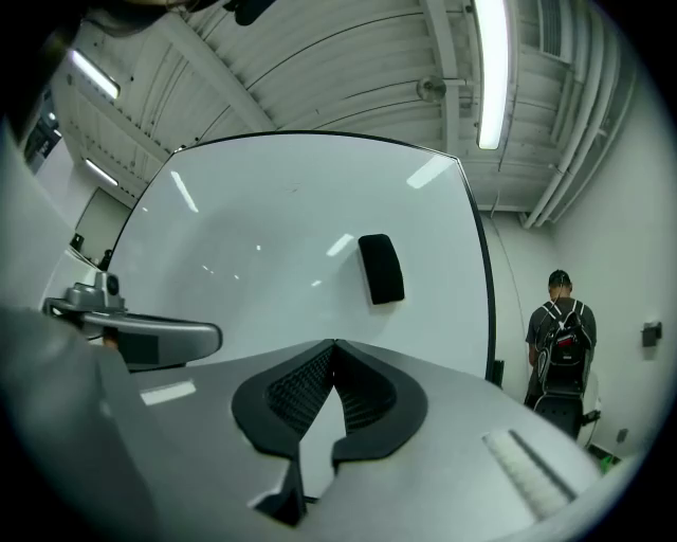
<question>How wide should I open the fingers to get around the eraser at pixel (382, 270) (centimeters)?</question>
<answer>Approx. 6.0 centimeters.</answer>
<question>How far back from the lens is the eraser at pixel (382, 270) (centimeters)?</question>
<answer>Approx. 24.4 centimeters.</answer>
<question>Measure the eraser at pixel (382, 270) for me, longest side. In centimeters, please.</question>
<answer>Approx. 11.2 centimeters.</answer>
